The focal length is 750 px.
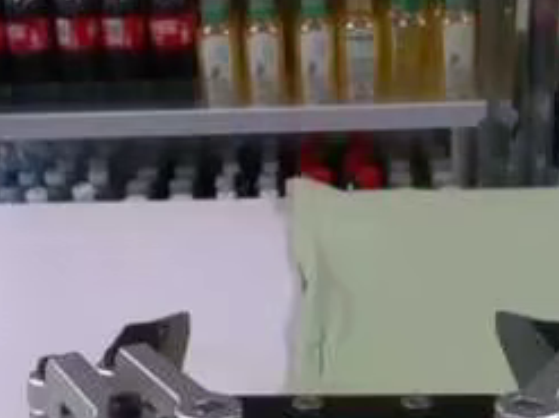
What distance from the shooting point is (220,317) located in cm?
45.9

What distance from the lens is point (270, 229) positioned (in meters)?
0.566

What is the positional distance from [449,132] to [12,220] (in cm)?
94.2

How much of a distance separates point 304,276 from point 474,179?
2.924 ft

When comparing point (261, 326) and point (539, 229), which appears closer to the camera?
point (261, 326)

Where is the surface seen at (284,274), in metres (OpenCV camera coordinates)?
(0.004, 0.043, 0.506)

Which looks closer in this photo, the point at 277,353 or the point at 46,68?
the point at 277,353

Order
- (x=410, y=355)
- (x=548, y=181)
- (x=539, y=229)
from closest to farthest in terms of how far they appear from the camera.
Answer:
(x=410, y=355) < (x=539, y=229) < (x=548, y=181)

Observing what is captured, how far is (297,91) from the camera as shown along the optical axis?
1136 millimetres

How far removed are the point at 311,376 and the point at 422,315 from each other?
88 millimetres

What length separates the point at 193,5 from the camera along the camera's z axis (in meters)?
1.095

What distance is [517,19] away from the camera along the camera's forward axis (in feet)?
3.249

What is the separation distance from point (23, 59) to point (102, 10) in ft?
0.465

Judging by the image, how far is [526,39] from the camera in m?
0.984

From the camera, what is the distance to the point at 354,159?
4.061 feet

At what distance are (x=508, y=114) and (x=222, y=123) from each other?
1.368ft

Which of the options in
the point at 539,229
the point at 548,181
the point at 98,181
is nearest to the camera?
the point at 539,229

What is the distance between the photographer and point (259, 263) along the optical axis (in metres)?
0.519

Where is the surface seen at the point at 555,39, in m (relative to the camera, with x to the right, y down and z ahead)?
(0.364, -0.223, 0.958)

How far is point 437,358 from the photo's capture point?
0.415 metres

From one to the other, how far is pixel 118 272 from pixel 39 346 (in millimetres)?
90

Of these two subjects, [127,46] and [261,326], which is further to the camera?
[127,46]

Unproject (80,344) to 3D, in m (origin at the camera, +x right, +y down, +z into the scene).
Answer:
(-0.114, 0.077, 0.439)
